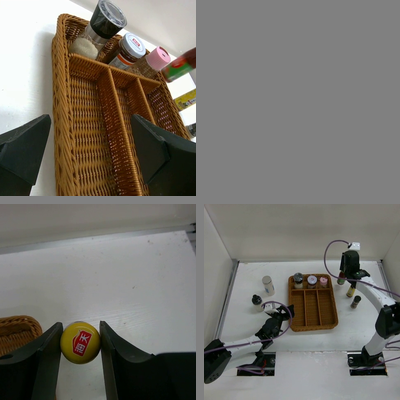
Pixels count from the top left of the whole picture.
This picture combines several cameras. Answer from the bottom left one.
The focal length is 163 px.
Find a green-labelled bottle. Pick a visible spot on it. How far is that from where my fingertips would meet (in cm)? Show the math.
Where the fingertips would meet: pixel (81, 325), depth ≈ 14.9 cm
Green-labelled bottle: pixel (80, 342), depth ≈ 12.6 cm
Ahead = object depth - fingertip depth = 12.6 - 14.9 = -2.3 cm
Right of the fingertips ≈ 0.0 cm
Down from the fingertips ≈ 1.0 cm
Straight-line distance = sqrt(ahead^2 + right^2 + down^2) = sqrt((-2.3)^2 + 0.0^2 + 1.0^2) = 2.5 cm
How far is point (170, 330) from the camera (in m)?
0.36
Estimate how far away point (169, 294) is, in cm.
38.7
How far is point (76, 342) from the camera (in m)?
0.13
